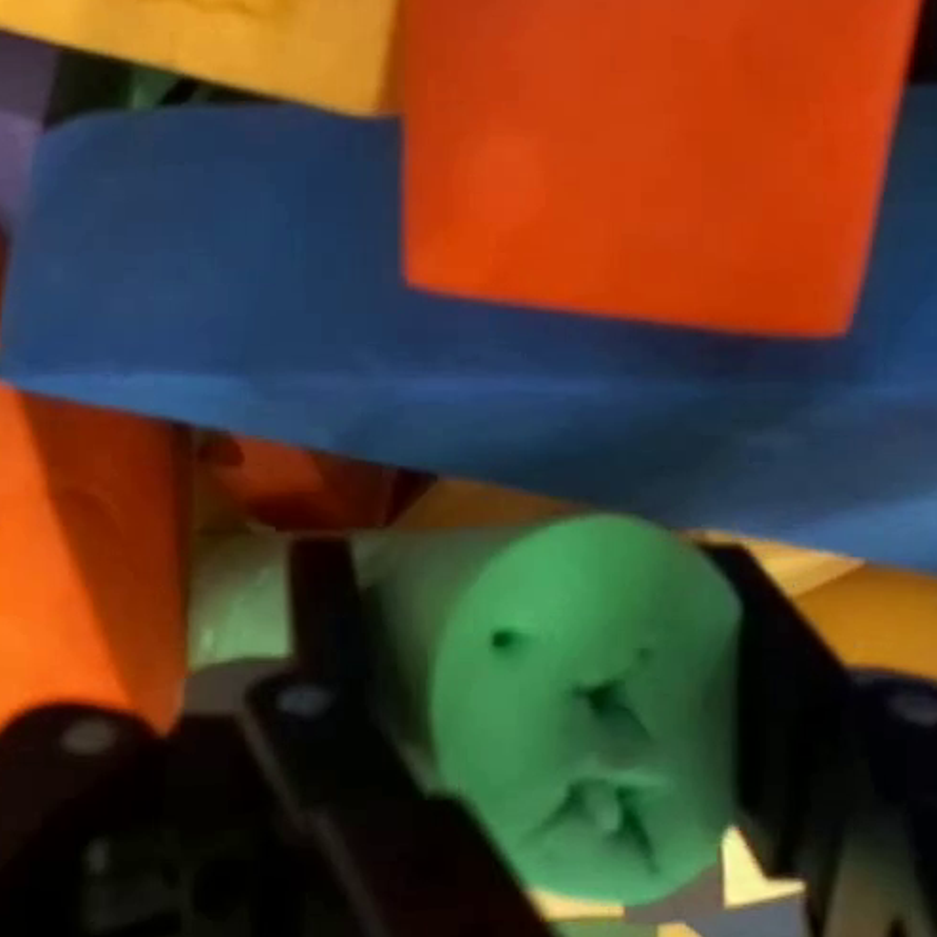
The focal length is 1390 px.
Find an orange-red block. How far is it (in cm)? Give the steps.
Location: (666, 65)
Edge pixels: (400, 27), (905, 71)
Size in pixels = √((905 − 400)² + (71 − 27)²) = 507 px
Physical size ≈ 3.6 cm
Depth = focal length × physical size ÷ size in pixels = 1390 × 3.6 ÷ 507 = 9.9 cm
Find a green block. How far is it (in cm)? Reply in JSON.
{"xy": [590, 690], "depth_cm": 14.3}
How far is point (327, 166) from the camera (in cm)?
15.3
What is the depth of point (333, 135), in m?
0.154
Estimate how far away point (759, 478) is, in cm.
15.7
